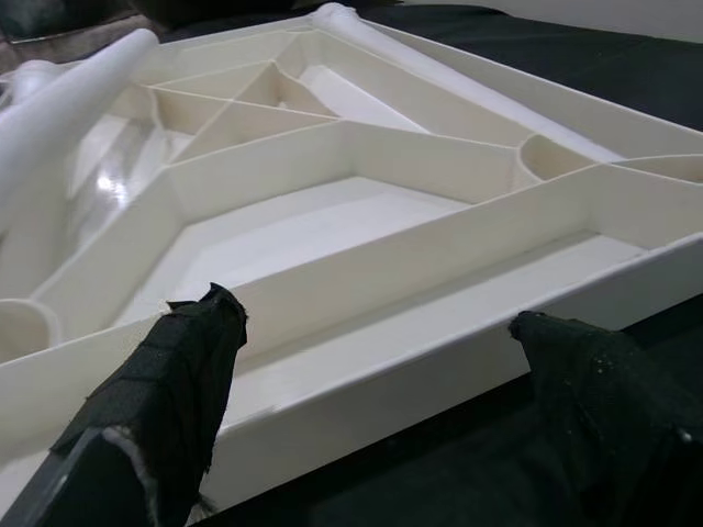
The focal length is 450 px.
Which would the camera see as farther away: point column 405, row 86 or point column 342, row 169?
point column 405, row 86
Relative to the camera, is point column 22, row 302 farther off than point column 532, row 22? Answer yes or no.
no
For this image, is point column 597, row 202 less than 31 centimetres away from the camera? Answer yes or no.
yes
I want to know how far point column 142, row 90 is from the camera. Round it. Spell it out.
thirty-four centimetres
How much distance separates the camera from point column 21, row 112? Round it. Spell it out.
twenty-three centimetres
What is the distance between point column 532, row 22 and point column 597, row 202, measured point to point? Round it. Spell it out.
forty-six centimetres
